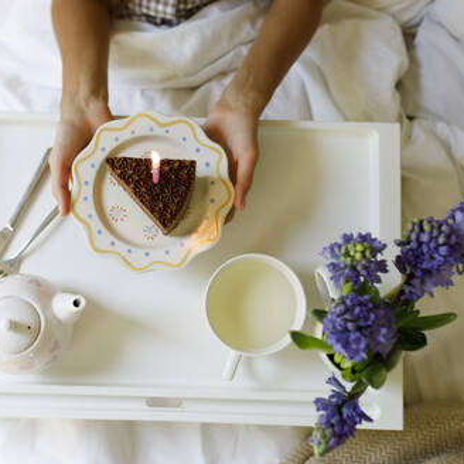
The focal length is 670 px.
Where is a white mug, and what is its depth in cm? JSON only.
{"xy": [253, 307], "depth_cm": 75.9}
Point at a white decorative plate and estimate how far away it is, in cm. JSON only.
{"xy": [126, 215], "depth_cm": 76.6}
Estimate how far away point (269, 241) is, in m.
0.821
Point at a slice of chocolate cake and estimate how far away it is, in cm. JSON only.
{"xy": [160, 193], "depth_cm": 74.0}
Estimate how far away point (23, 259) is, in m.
0.818
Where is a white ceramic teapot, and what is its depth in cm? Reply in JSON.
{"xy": [19, 324], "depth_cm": 71.3}
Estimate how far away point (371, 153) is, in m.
0.839
